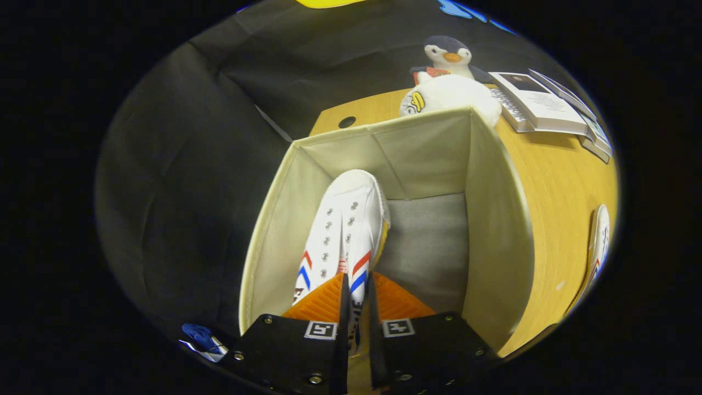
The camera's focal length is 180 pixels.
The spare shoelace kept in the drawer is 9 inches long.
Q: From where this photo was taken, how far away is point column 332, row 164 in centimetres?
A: 20.9 cm
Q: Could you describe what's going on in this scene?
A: A gripper with orange-tipped fingers is reaching into an open, cream-coloured fabric bin that holds a white shoe with red and blue stripes. The bin is by a light wooden table, where a penguin toy and some books or notebooks sit towards the back. Dark fabric hangs behind and to the left.
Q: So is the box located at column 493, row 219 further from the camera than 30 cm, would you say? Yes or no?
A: No
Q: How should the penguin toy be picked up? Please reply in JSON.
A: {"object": "penguin toy", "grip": "hold gently around the body", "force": "light", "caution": "avoid pulling on the beak or knocking over nearby items"}
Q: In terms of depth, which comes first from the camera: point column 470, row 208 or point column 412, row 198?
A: Point column 470, row 208
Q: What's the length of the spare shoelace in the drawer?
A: The spare shoelace in the drawer is 9 inches long.
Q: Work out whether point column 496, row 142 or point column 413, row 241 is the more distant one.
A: Point column 413, row 241
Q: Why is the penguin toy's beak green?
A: The penguin toy's beak is actually orange, not green.
